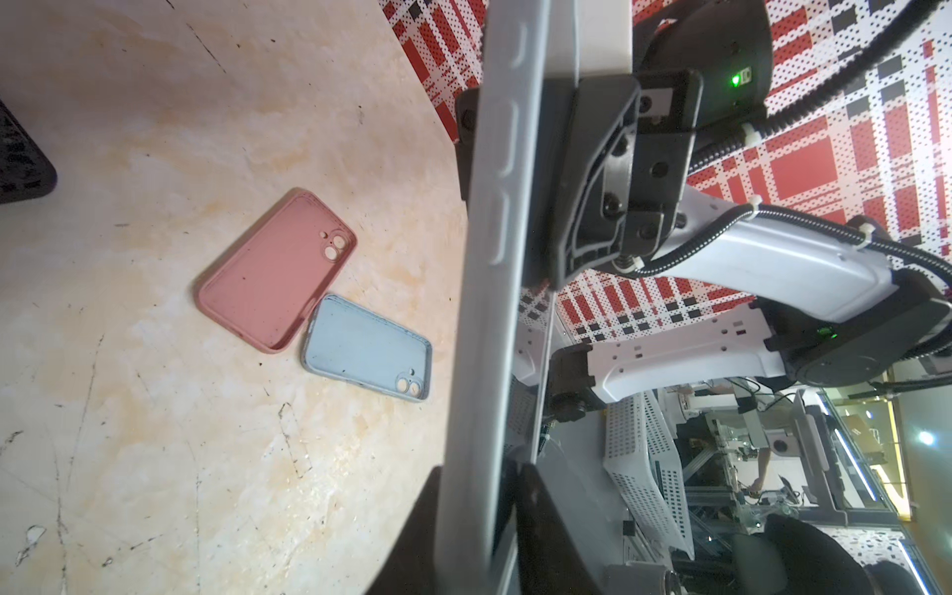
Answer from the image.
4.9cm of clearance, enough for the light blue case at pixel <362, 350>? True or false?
false

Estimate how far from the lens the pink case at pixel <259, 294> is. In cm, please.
28.4cm

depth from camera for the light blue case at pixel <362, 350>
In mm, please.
349mm

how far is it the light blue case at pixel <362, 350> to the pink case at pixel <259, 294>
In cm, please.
10.6cm

